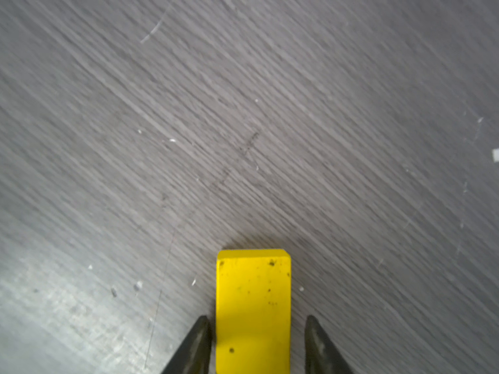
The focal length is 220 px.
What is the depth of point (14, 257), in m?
0.092
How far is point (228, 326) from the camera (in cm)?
7.8
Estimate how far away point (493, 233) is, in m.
0.112
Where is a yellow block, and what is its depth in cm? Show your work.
Pixel: (253, 272)
Endpoints: (216, 322), (290, 322)
Size in the image = 290 - 216 = 74 px
Physical size ≈ 2.6 cm
Distance from the camera = focal length · physical size / size in the image = 220 · 2.6 / 74 = 7.7 cm
